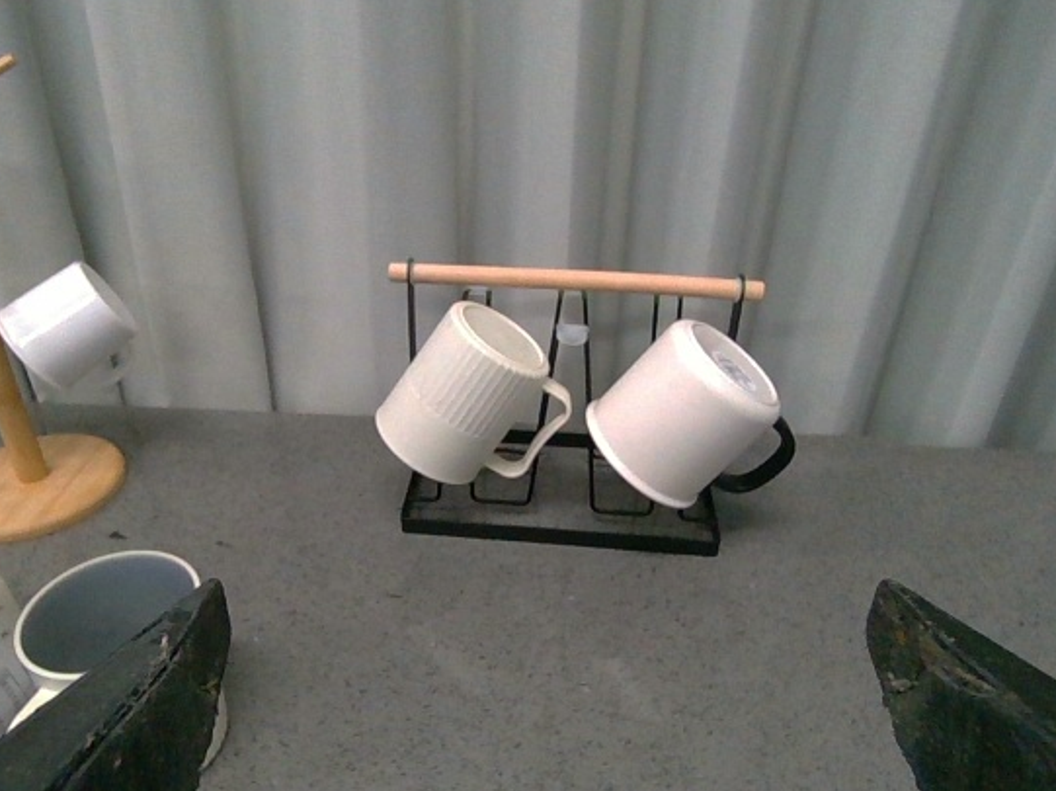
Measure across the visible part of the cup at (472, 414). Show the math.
True span ≈ 11.3 cm
Edges: (427, 477), (529, 336)
Span in pixels = √((529 − 427)² + (477 − 336)²) = 174 px
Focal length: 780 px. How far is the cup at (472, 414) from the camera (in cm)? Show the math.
Distance from the camera = focal length × true span ÷ span in pixels = 780 × 11.3 ÷ 174 = 50.7 cm
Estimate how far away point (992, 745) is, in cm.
7.8
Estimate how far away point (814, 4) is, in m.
0.548
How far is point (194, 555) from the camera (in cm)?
54.0
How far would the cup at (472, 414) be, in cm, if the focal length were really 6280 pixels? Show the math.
Distance from the camera = focal length × true span ÷ span in pixels = 6280 × 11.3 ÷ 174 = 407.8 cm
